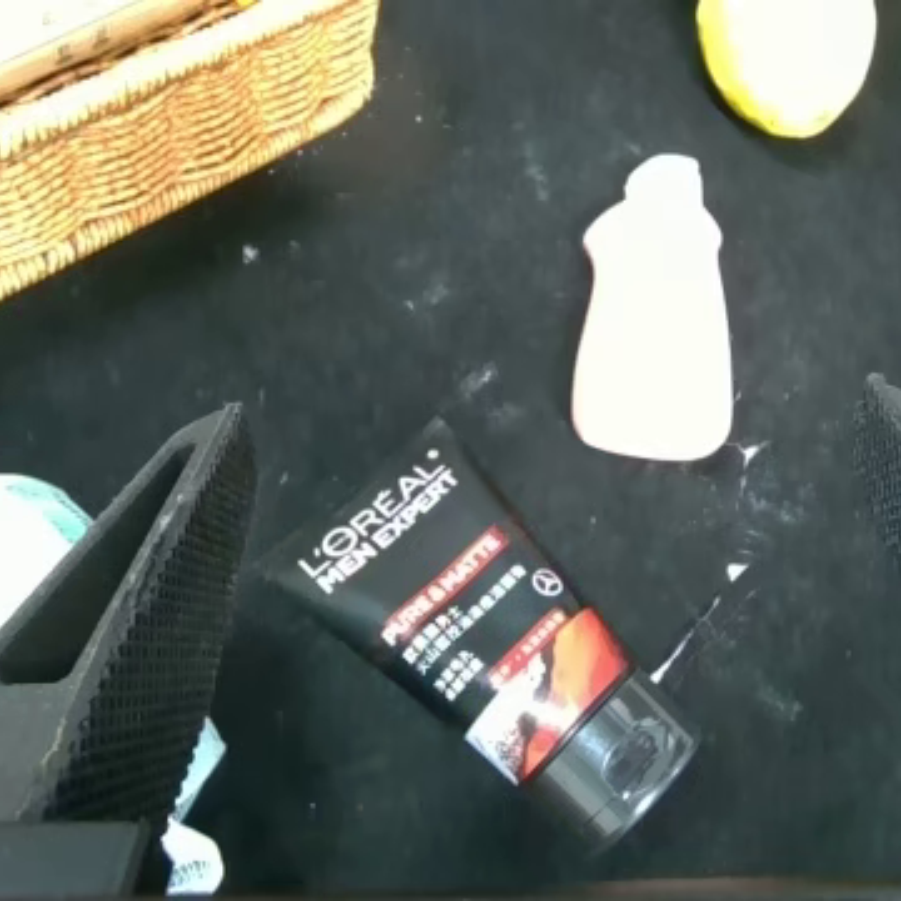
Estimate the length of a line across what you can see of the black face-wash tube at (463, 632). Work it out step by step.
True size ≈ 12.2 cm
Edge pixels: (354, 498), (623, 831)
Size in pixels = √((623 - 354)² + (831 - 498)²) = 428 px
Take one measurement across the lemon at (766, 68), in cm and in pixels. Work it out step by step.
True size ≈ 6.2 cm
Edge pixels: (709, 68), (867, 68)
Size in pixels = 867 - 709 = 158 px
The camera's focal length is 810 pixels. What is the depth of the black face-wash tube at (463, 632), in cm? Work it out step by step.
Distance from the camera = focal length × true size / size in pixels = 810 × 12.2 / 428 = 23.1 cm
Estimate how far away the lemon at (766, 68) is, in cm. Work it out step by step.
Distance from the camera = focal length × true size / size in pixels = 810 × 6.2 / 158 = 31.8 cm
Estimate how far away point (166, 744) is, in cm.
8.7
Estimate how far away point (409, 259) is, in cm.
28.9
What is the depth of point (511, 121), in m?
0.319
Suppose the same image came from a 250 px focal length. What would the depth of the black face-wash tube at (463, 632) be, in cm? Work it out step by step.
Distance from the camera = focal length × true size / size in pixels = 250 × 12.2 / 428 = 7.1 cm
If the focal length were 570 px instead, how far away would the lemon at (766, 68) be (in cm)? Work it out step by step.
Distance from the camera = focal length × true size / size in pixels = 570 × 6.2 / 158 = 22.4 cm
